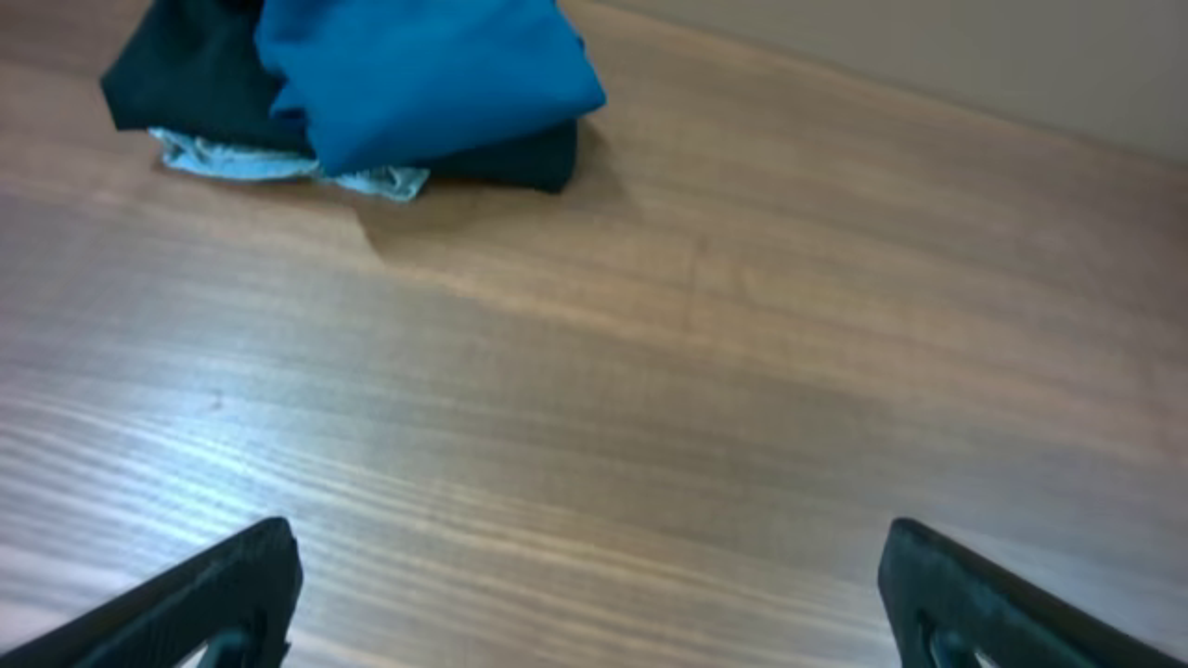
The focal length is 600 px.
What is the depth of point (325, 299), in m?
0.37
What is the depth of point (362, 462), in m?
0.33
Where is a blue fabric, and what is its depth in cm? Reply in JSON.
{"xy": [427, 80], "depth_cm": 34.6}
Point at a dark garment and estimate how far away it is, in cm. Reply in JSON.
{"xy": [188, 84], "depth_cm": 35.9}
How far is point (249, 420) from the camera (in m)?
0.33
